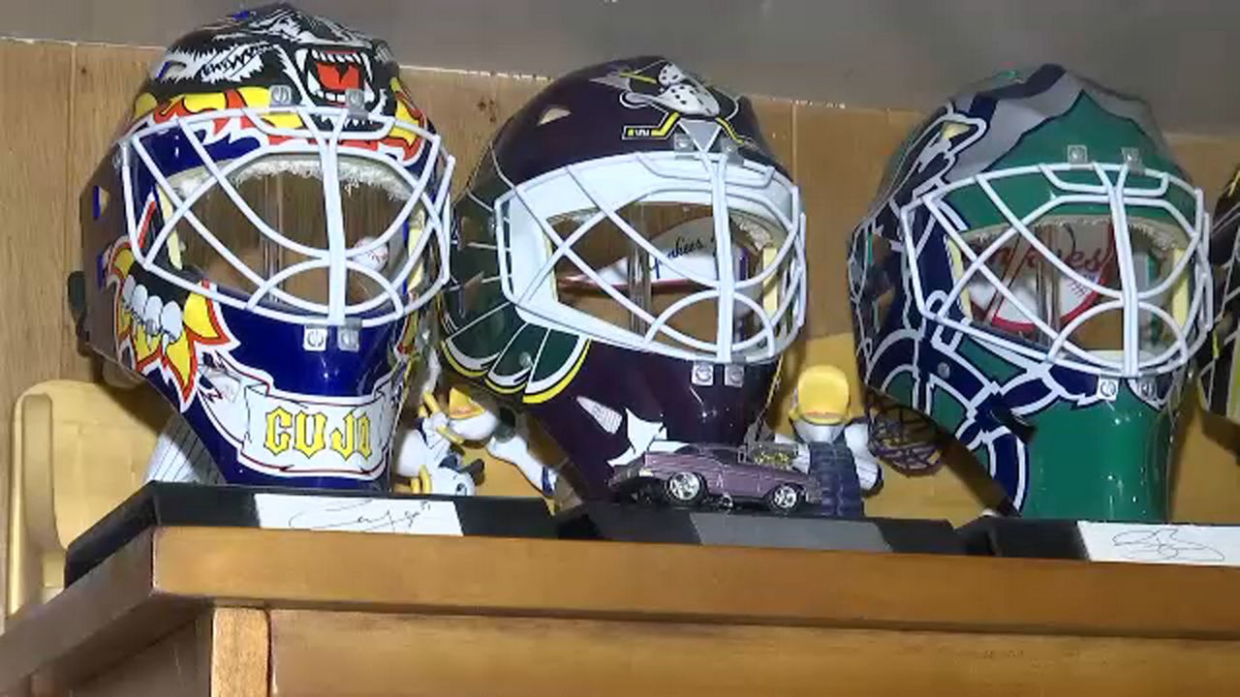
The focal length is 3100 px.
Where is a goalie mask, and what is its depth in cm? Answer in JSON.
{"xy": [1038, 289], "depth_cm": 130.2}
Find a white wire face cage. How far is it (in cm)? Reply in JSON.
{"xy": [304, 232], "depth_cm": 120.2}
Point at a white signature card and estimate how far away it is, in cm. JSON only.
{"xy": [356, 514], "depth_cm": 102.0}
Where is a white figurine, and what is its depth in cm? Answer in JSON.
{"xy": [833, 423], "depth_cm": 132.5}
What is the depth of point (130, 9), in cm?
130.6
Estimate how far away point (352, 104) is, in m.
1.191
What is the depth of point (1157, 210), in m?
1.258
